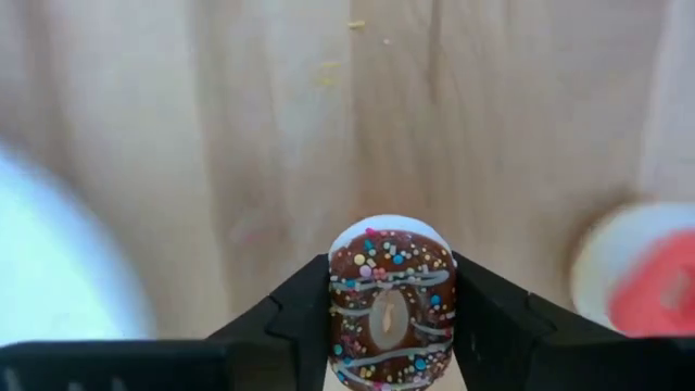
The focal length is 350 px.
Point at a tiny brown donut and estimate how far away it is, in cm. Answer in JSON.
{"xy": [392, 267], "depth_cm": 8.6}
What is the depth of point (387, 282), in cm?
8.5
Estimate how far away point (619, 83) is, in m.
0.105
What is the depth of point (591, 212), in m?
0.118
